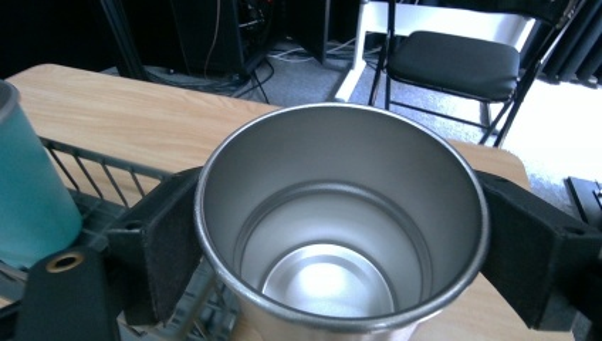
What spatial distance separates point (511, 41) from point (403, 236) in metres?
1.77

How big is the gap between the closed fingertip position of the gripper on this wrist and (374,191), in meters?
0.02

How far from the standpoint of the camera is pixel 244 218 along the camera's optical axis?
104 mm

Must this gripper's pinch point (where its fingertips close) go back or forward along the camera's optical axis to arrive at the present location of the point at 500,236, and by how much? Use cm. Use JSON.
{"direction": "back", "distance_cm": 3.9}

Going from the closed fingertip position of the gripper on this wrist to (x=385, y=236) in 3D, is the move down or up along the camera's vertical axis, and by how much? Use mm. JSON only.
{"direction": "down", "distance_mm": 19}

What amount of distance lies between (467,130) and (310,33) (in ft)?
3.19

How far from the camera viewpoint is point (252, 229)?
110 mm

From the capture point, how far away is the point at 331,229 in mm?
128

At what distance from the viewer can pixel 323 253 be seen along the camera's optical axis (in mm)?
131

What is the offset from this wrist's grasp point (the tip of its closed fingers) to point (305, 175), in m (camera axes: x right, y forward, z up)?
(-0.007, 0.005, 0.005)

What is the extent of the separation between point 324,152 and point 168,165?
0.31 meters

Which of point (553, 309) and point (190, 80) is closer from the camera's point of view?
point (553, 309)

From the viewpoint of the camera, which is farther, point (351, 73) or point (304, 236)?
point (351, 73)

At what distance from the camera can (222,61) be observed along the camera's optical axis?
5.524 ft

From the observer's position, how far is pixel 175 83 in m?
1.75

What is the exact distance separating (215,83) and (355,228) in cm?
180.1

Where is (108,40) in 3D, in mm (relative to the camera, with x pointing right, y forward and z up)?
(-864, 1378, 584)

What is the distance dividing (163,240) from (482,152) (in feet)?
1.35

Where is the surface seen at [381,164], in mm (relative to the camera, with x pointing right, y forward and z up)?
(28, 108, 2)

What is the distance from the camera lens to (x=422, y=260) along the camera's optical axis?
0.10m

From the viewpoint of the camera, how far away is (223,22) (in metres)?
1.52

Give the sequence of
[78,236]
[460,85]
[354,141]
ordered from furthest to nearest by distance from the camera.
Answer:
[460,85], [78,236], [354,141]

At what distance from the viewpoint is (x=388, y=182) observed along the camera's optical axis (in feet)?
0.36

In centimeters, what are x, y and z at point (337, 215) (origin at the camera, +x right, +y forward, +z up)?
(1.5, 12.6, -1.8)

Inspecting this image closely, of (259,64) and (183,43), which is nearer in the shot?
(183,43)

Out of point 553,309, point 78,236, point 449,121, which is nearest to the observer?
point 553,309

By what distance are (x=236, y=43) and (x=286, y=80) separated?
13.93 inches
